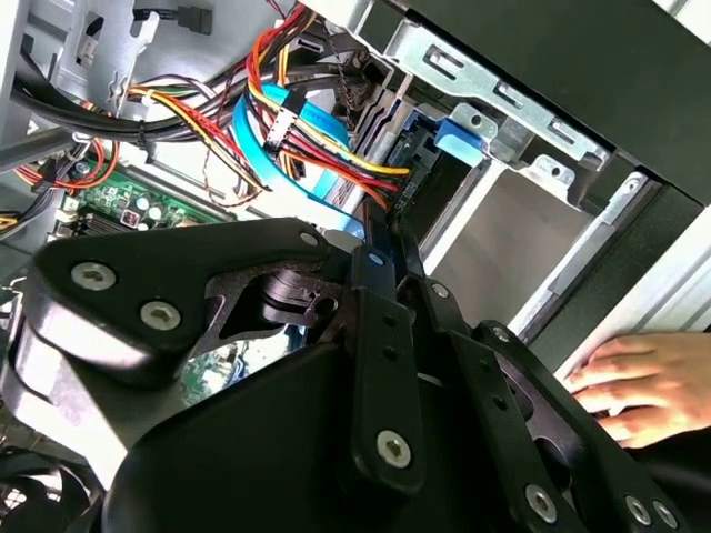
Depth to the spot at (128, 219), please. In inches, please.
11.7 in.
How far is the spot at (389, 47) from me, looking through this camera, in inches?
5.0 in.
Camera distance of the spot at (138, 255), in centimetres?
7.8 cm.
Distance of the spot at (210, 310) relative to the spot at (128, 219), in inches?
9.6 in.
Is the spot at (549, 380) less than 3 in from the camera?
No.
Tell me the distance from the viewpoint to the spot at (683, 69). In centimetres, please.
13.1 cm.
